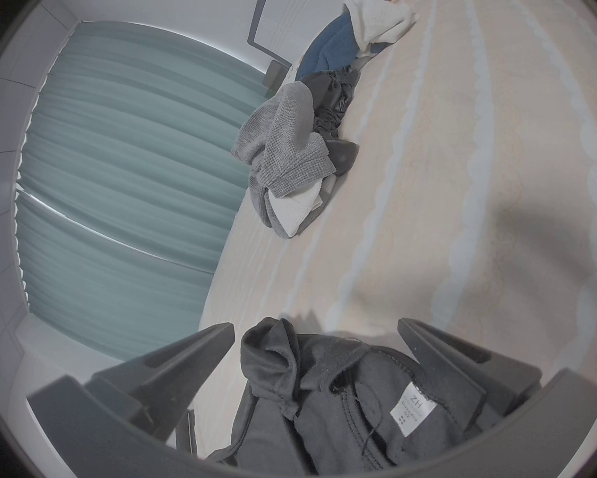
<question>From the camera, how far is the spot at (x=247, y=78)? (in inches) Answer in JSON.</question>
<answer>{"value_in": 43.3}</answer>
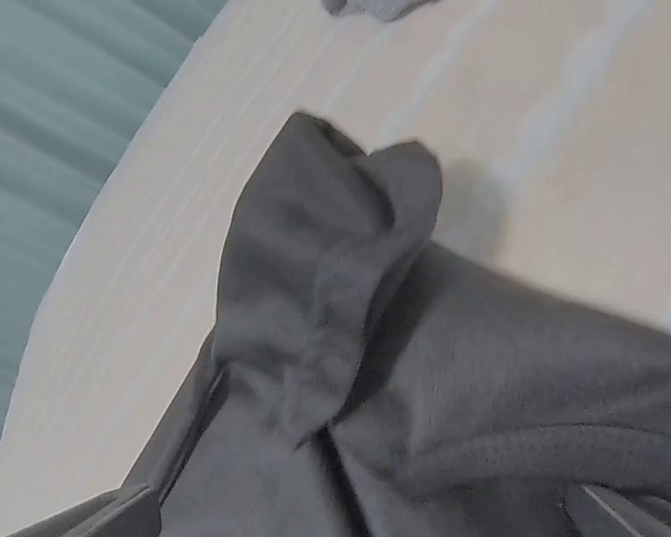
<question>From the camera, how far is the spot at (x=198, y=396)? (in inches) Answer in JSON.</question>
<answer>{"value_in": 8.3}</answer>
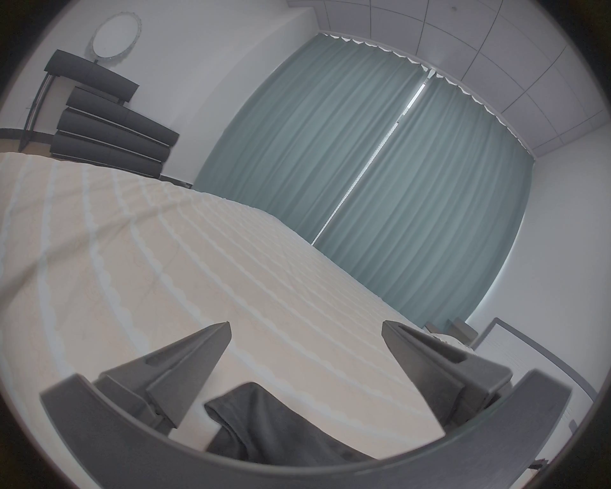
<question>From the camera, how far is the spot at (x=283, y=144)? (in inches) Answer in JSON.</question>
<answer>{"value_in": 57.7}</answer>
